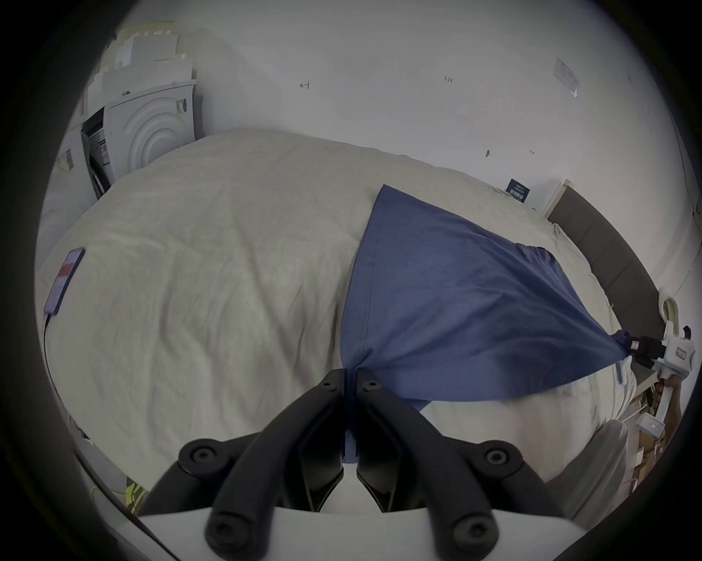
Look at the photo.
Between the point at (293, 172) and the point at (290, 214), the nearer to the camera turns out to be the point at (290, 214).
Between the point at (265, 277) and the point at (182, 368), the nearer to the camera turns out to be the point at (182, 368).
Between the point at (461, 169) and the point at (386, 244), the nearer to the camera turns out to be the point at (386, 244).
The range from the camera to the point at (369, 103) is 723 mm.
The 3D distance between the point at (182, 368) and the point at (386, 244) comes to 303 mm.
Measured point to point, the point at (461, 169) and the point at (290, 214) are 1015 mm apart.
